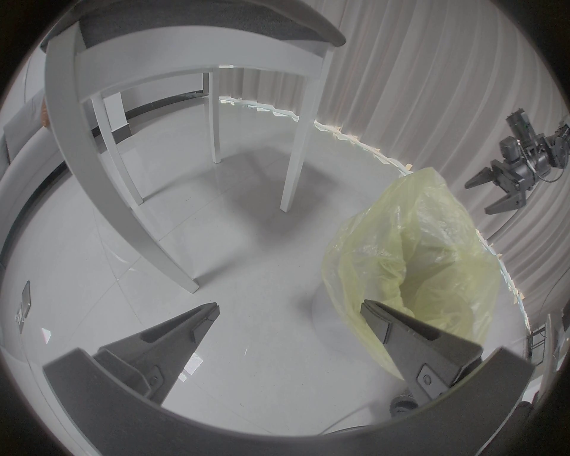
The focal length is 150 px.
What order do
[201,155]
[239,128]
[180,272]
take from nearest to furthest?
[180,272] < [201,155] < [239,128]

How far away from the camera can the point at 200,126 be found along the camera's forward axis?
80.2 cm

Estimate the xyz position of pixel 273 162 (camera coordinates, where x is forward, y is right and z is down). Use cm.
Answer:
(64.3, -5.8, -29.0)

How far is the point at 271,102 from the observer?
1191 mm

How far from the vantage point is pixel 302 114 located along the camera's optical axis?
0.26m

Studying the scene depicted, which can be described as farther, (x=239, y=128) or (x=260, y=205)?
(x=239, y=128)

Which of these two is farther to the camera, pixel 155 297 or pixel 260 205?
pixel 260 205

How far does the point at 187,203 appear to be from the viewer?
42.7 centimetres

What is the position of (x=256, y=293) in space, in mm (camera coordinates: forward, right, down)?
(320, -65, 143)

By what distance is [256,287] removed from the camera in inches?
12.95

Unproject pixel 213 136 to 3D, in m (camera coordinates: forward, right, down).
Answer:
(0.482, -0.270, -0.338)

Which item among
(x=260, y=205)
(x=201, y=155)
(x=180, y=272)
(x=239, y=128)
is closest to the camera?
(x=180, y=272)

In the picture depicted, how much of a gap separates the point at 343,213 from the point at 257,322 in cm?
43.6

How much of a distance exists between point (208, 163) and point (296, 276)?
55.8 centimetres

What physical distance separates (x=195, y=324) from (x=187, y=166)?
0.66 metres

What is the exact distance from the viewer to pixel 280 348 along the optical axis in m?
0.26

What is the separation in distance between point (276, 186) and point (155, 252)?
445 millimetres

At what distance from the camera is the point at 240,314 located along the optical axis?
11.32 inches

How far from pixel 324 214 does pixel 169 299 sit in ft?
1.61

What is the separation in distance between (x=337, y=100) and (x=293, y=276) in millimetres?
1278

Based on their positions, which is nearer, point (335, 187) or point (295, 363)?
point (295, 363)

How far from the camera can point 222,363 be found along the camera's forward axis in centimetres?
22.1

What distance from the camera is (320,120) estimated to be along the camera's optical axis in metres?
1.09
